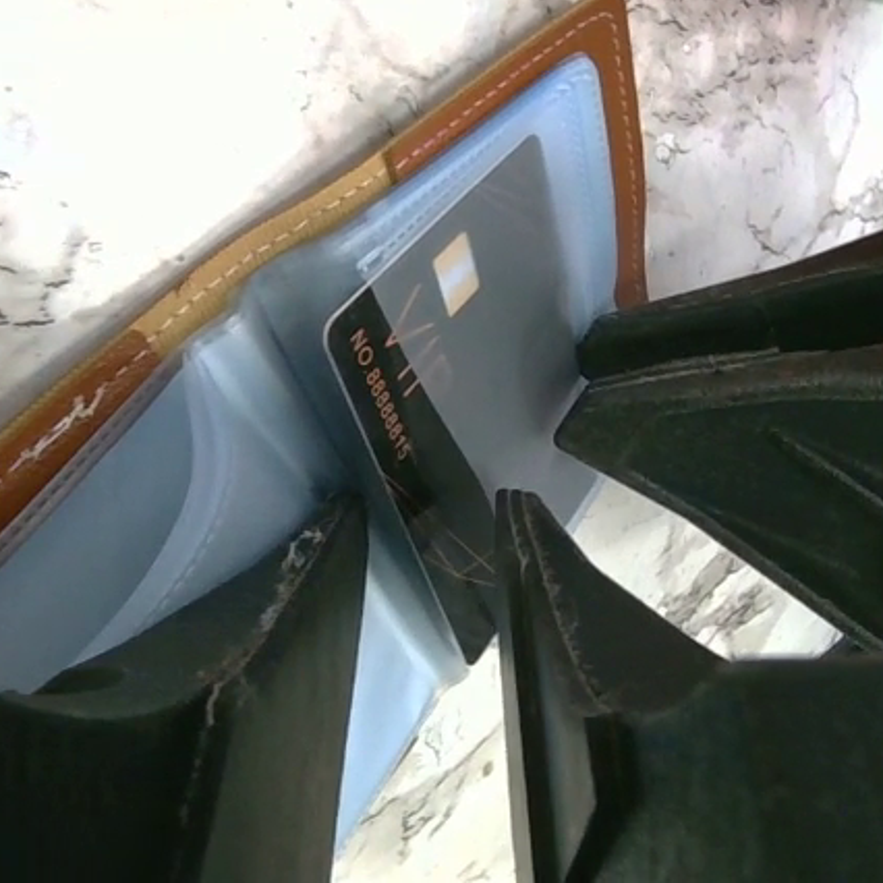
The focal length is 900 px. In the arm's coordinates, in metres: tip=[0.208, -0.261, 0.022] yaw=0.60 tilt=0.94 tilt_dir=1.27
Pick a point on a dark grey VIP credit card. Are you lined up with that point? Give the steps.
Dark grey VIP credit card: pixel (450, 343)
Going straight down, the gripper lands at: (425, 507)
Offset right in the image ≈ 0.006 m
Offset up in the image ≈ 0.027 m
Image right, in the arm's axes = (cos(yaw), sin(yaw)) = (cos(0.60), sin(0.60)) = (0.825, 0.565)
Image up, in the arm's axes = (-sin(yaw), cos(yaw)) = (-0.565, 0.825)
Move = offset right × image right + offset up × image up = 0.006 × (0.825, 0.565) + 0.027 × (-0.565, 0.825) = (-0.010, 0.026) m
Goal = tip + move = (0.208, -0.261) + (-0.010, 0.026) = (0.198, -0.235) m
Length of the move = √((-0.010)² + 0.026²) = 0.028 m
Lined up (within 0.02 m)? 0.028 ≥ 0.02, so no
